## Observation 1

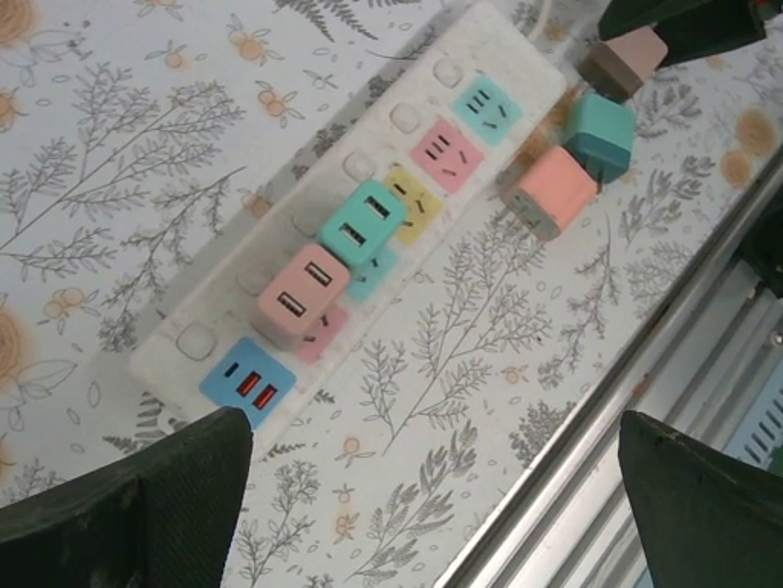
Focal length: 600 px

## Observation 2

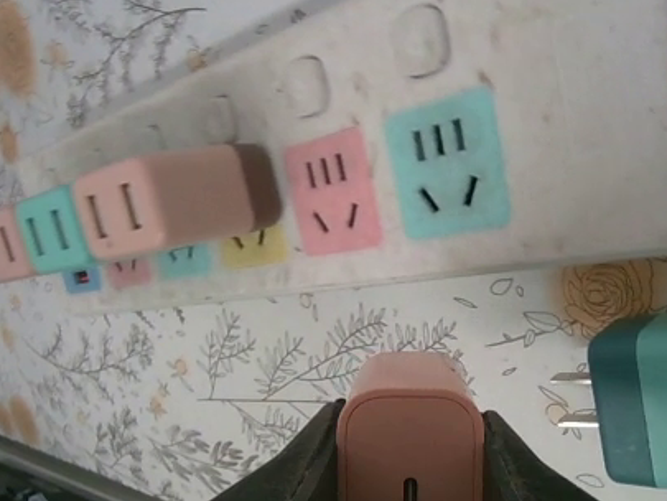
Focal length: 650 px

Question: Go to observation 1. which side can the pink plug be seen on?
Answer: Right

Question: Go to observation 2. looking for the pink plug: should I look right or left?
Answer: Left

